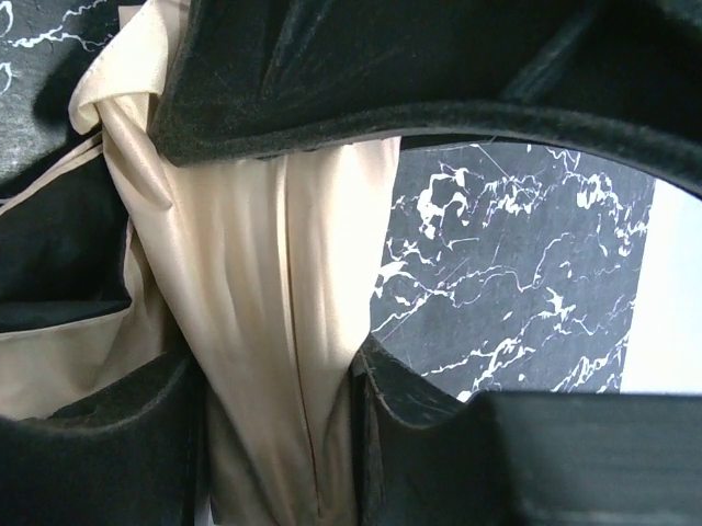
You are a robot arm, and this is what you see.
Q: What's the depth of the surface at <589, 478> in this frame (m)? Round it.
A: 0.03 m.
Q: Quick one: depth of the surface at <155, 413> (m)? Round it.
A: 0.07 m.
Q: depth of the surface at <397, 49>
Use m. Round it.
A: 0.08 m.
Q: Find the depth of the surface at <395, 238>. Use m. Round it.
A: 0.21 m.
